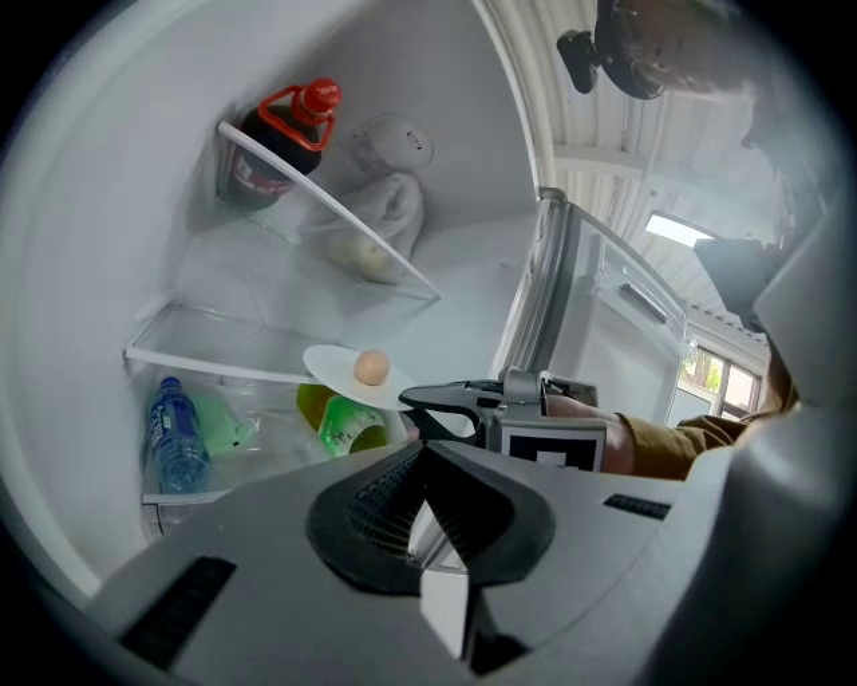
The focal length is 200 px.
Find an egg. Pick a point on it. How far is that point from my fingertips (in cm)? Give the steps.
Where the fingertips would meet: pixel (439, 435), depth ≈ 11.0 cm
Egg: pixel (372, 365), depth ≈ 22.5 cm
Forward = object depth - fingertip depth = 22.5 - 11.0 = 11.5 cm
Right of the fingertips ≈ -6.8 cm
Down from the fingertips ≈ -2.8 cm
Straight-line distance = √(forward² + right² + down²) = √(11.5² + (-6.8)² + (-2.8)²) = 13.7 cm
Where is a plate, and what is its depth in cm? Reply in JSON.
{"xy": [328, 363], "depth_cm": 21.9}
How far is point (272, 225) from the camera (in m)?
0.327
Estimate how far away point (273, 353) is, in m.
0.409
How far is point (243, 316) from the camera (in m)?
0.336
